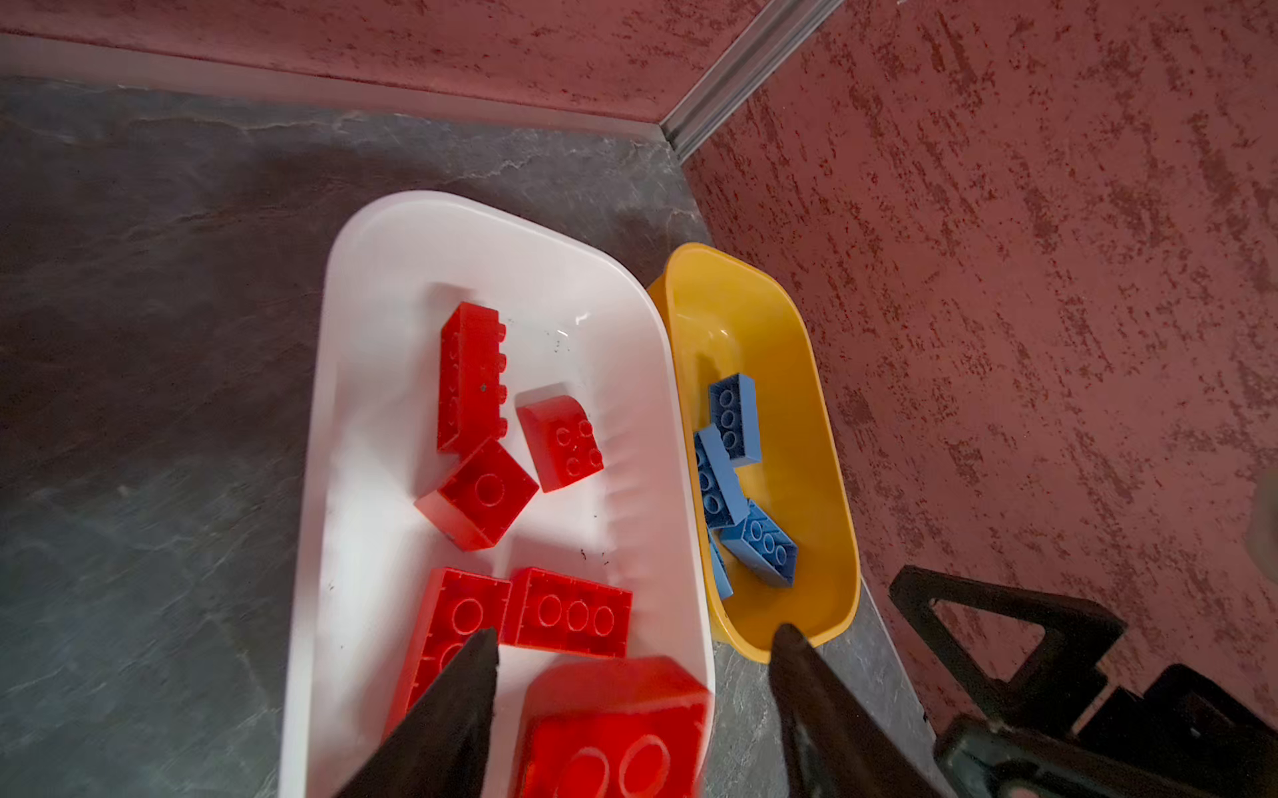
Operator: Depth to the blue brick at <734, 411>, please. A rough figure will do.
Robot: 349mm
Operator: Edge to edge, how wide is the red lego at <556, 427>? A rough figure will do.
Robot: 36mm
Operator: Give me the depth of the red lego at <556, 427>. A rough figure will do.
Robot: 244mm
